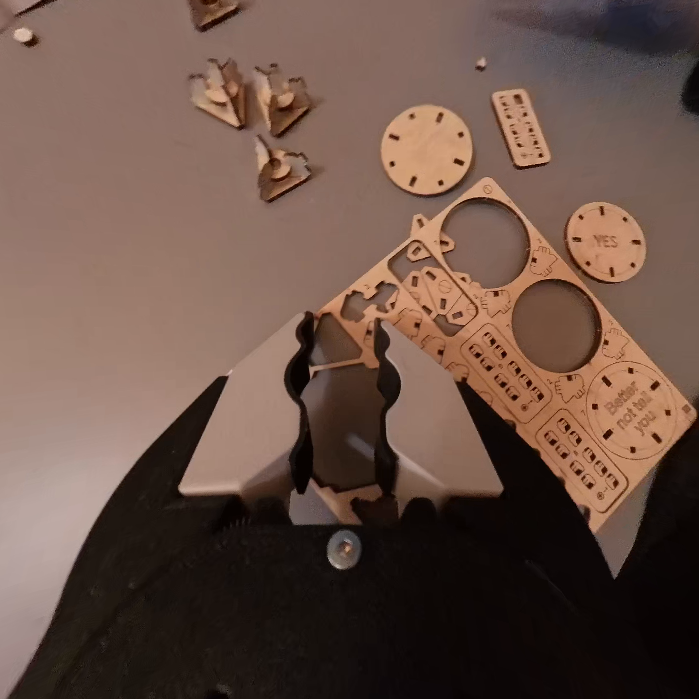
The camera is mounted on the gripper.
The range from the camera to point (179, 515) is 5.9 cm.
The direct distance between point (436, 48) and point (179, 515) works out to 28.2 cm.
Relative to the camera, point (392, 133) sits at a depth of 17.8 cm.
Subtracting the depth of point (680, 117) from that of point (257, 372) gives -10.9 cm.
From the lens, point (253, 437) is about 7.5 cm away.
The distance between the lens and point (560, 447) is 16.0 cm.
